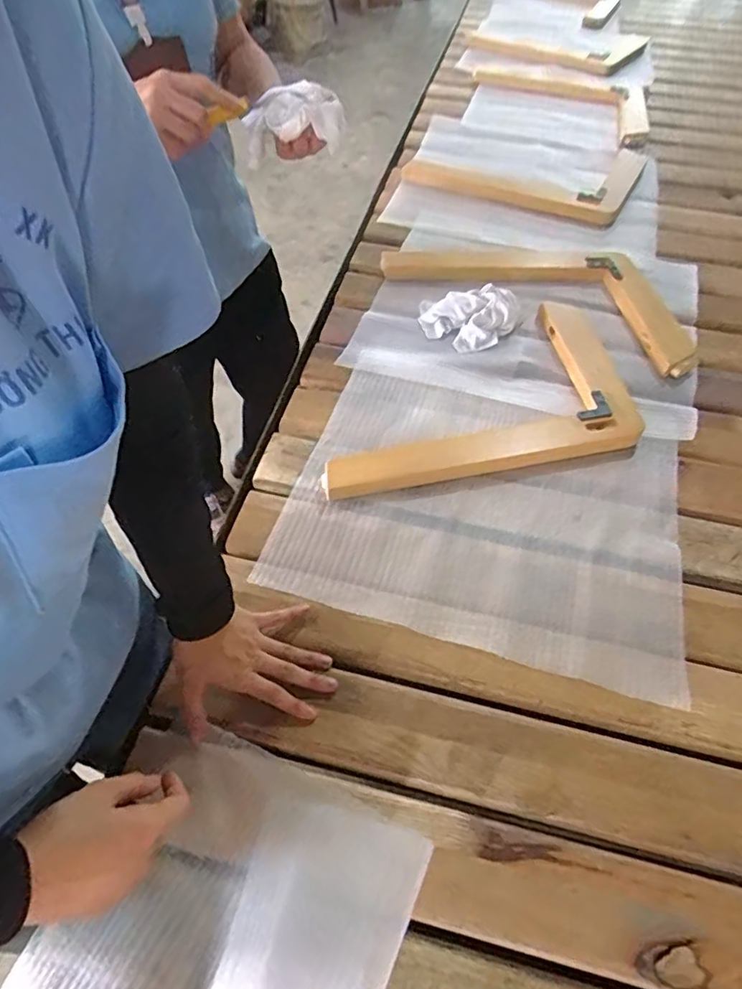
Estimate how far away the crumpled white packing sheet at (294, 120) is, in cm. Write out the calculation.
Edge pixels: (246, 130), (343, 110)
Physical size ≈ 12.2 cm
Apparent size = sqrt((343 - 246)^2 + (130 - 110)^2) = 99 px
Focal length ≈ 560 px
Depth = focal length * physical size / apparent size = 560 * 12.2 / 99 = 69.0 cm
